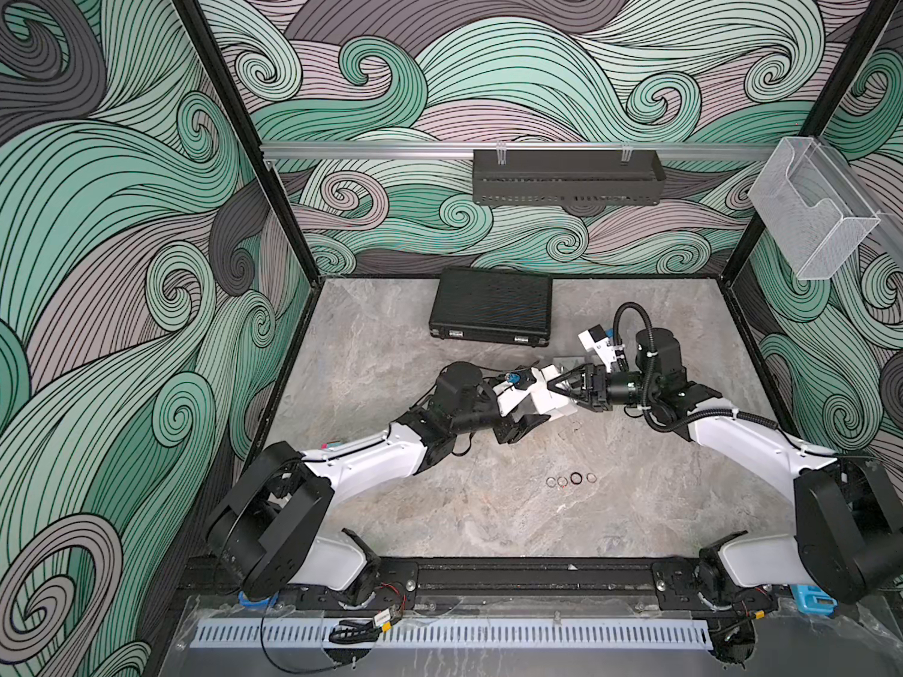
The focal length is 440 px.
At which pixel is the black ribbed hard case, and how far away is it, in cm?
(487, 312), 112.5 cm
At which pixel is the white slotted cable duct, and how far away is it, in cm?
(447, 634), 70.9 cm
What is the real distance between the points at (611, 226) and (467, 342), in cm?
49.0
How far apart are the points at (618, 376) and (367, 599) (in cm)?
56.0
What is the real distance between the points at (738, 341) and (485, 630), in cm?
85.5
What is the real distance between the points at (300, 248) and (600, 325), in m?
0.838
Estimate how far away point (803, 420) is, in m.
0.979
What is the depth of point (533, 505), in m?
0.842
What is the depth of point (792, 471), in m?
0.466
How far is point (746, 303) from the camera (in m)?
1.202
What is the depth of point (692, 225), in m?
1.174
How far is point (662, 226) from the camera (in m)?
1.158
